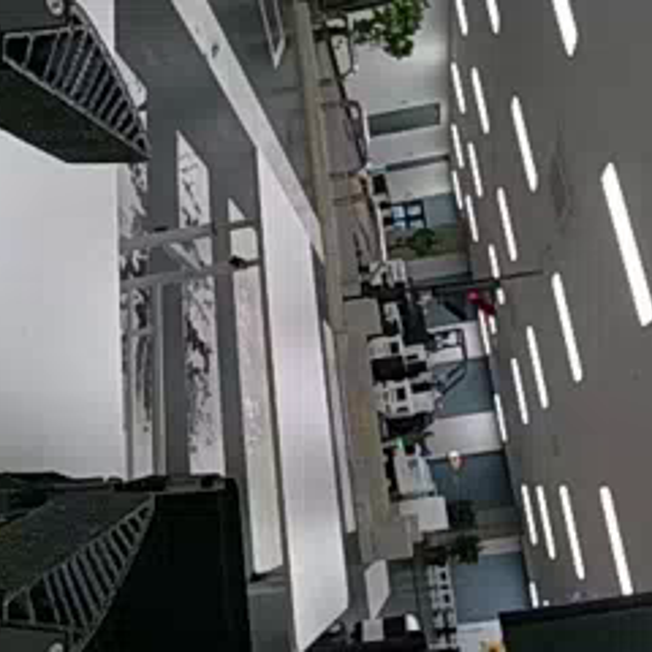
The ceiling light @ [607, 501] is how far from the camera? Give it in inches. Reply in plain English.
Seen from the camera, the ceiling light @ [607, 501] lies at a depth of 235.1 inches.

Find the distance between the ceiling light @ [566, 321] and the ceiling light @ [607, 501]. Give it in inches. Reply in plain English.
Taking depth into account, the ceiling light @ [566, 321] and the ceiling light @ [607, 501] are 74.5 inches apart.

